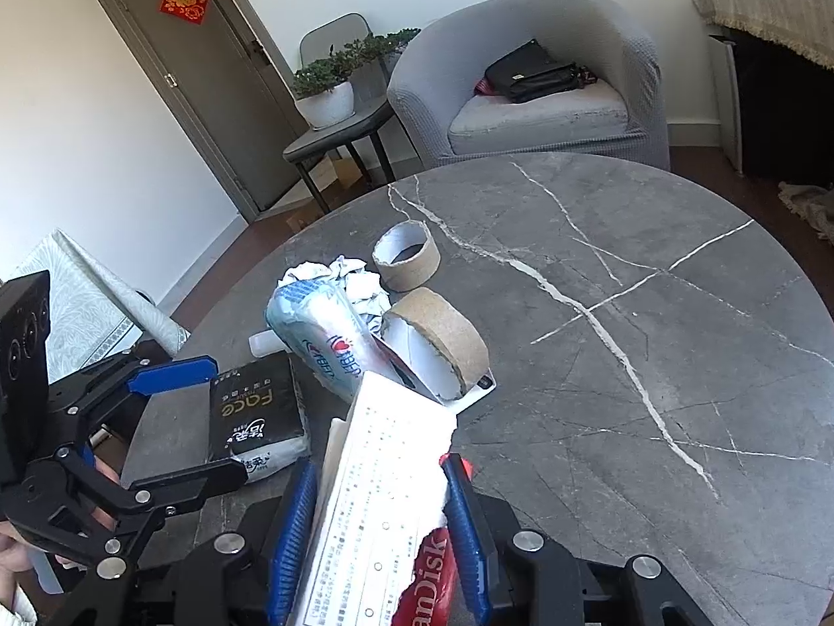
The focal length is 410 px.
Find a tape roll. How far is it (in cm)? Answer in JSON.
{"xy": [453, 356], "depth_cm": 15.6}
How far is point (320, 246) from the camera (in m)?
0.36
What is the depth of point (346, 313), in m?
0.15
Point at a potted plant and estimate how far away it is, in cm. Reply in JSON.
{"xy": [321, 87], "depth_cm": 111.2}
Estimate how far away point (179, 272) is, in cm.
203.0
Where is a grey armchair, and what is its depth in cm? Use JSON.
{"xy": [615, 117], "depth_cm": 69.8}
